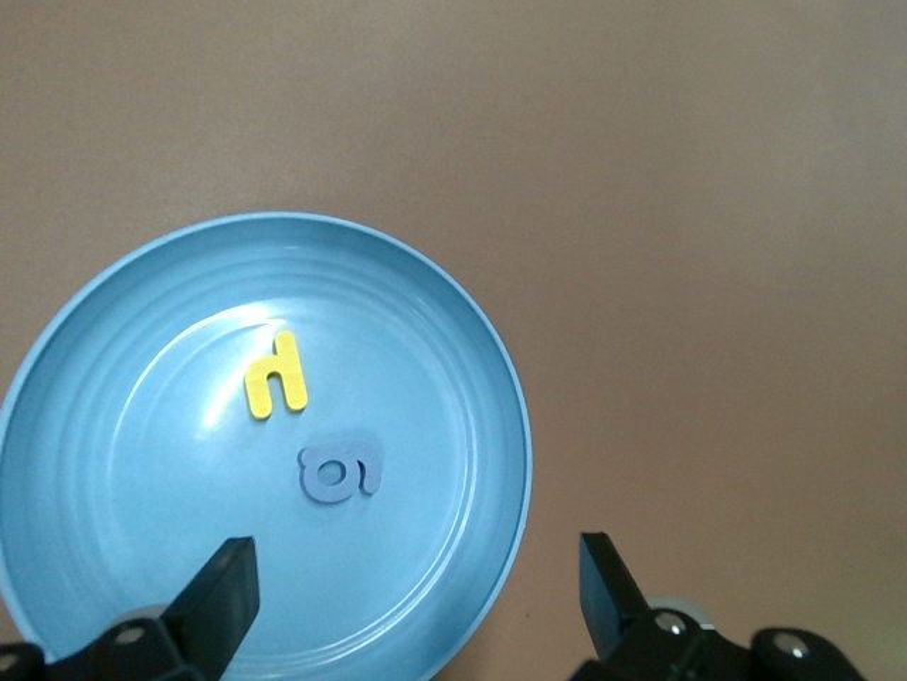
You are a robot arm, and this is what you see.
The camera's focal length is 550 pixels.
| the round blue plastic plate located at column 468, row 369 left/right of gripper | right |
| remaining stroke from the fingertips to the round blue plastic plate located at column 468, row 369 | 9.9 cm |
